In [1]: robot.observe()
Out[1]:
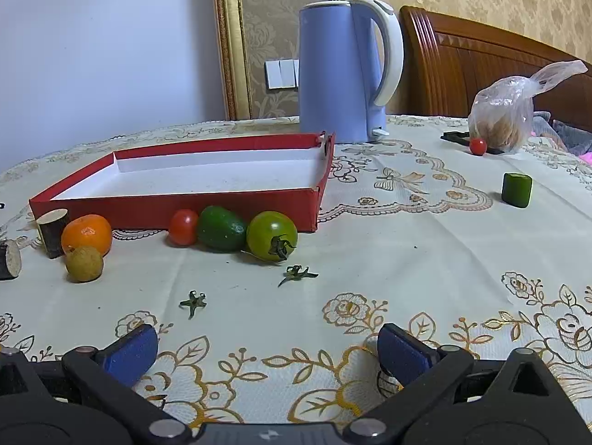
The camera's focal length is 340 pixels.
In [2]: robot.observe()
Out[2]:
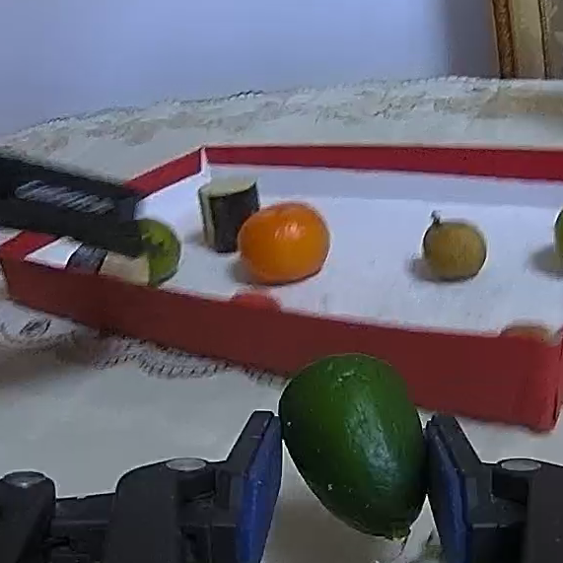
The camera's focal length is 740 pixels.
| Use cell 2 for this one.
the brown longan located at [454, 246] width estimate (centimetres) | 2.9 |
